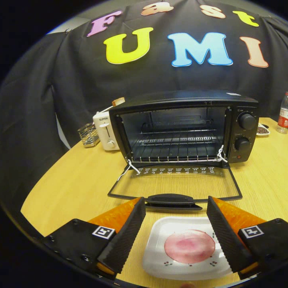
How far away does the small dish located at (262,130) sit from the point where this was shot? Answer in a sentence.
Its depth is about 342mm.

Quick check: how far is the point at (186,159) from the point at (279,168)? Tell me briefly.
Straight line: 266mm.

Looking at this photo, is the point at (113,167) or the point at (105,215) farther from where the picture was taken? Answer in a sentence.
That's the point at (113,167).

